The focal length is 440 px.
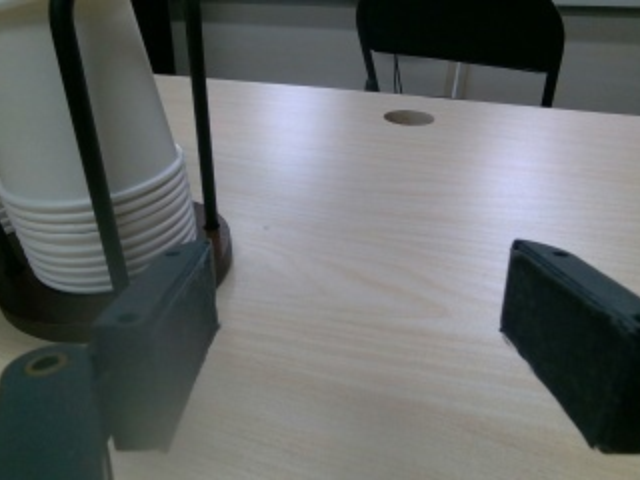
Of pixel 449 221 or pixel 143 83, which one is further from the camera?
pixel 449 221

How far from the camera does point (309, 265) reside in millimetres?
222

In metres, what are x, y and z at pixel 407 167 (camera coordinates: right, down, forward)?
(0.065, -0.055, 0.325)

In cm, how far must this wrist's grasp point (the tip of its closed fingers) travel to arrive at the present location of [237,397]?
7.7

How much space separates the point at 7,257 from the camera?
0.633 ft

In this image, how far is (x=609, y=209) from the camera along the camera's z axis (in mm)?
272

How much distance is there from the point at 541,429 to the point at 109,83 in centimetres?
19.1

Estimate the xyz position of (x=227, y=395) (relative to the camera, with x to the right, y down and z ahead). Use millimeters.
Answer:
(-33, 56, 156)

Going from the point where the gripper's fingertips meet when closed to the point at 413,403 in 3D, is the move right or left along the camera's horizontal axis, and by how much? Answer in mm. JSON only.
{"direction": "right", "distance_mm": 24}

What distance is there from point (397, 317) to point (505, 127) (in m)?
0.292

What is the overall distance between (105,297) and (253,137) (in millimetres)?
230

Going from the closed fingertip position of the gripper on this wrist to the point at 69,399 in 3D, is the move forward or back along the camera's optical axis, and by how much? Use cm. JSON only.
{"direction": "back", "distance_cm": 5.9}

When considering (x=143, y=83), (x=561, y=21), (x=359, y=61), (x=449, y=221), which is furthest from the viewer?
(x=359, y=61)

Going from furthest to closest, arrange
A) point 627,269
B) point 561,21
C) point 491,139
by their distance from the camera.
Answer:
point 561,21
point 491,139
point 627,269

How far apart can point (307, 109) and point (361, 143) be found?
0.353 ft

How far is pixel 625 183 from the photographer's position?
304mm

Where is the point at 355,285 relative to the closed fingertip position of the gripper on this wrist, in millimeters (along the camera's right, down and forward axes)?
(8, 15, 97)

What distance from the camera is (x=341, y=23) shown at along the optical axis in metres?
1.440

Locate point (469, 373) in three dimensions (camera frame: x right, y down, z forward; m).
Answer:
(0.056, 0.050, 0.164)

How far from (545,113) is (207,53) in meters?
1.480

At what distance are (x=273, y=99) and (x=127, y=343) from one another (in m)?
0.451

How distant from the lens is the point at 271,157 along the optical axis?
1.122 feet

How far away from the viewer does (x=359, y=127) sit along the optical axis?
0.400 meters

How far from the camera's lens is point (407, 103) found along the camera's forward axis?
468 millimetres

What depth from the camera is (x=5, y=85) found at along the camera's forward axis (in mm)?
144

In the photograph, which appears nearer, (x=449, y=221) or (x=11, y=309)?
(x=11, y=309)

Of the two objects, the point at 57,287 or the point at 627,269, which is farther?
the point at 627,269
